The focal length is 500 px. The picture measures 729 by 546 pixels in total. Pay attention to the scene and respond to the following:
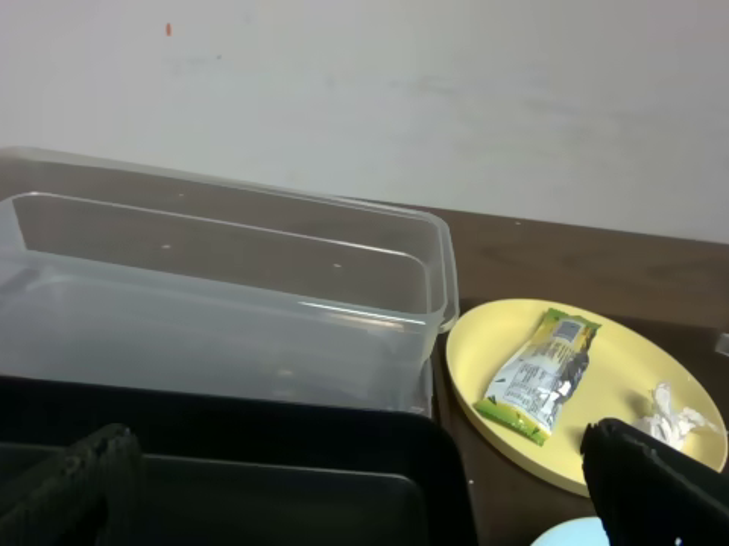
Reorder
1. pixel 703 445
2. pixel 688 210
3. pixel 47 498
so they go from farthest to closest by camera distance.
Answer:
1. pixel 688 210
2. pixel 703 445
3. pixel 47 498

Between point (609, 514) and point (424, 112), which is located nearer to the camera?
point (609, 514)

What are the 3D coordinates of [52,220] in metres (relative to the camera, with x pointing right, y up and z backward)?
(-0.236, 0.040, -0.368)

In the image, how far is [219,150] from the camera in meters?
0.570

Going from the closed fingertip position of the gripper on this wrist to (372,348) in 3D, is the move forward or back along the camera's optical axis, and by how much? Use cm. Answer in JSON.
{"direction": "forward", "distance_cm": 15.6}

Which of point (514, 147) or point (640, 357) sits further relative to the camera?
point (514, 147)

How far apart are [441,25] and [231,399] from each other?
17.24 inches

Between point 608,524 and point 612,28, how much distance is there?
1.865ft

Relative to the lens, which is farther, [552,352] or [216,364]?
[552,352]

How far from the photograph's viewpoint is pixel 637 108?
0.560m

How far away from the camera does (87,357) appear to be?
0.971ft

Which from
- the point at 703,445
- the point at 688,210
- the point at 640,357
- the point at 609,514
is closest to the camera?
the point at 609,514

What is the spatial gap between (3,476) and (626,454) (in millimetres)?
289

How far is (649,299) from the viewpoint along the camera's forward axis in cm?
49.4

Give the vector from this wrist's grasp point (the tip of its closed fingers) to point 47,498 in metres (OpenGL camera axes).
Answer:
(-0.042, 0.002, 0.028)

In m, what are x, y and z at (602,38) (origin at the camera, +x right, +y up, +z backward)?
(0.252, 0.249, -0.522)

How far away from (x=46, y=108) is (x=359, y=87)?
0.349m

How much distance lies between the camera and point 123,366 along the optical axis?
0.294 metres

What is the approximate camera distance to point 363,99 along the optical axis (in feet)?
1.793

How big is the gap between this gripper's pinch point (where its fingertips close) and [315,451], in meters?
0.189

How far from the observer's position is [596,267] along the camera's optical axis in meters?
0.537

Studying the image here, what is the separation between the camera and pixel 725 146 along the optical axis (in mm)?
586

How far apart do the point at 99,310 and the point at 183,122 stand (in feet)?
1.147

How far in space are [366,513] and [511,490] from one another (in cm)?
8.6

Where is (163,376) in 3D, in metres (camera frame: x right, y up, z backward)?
(-0.120, -0.062, -0.292)

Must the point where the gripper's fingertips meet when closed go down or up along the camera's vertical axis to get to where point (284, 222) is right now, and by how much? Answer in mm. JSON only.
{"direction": "up", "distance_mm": 71}

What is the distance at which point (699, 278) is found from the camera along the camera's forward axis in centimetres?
55.1
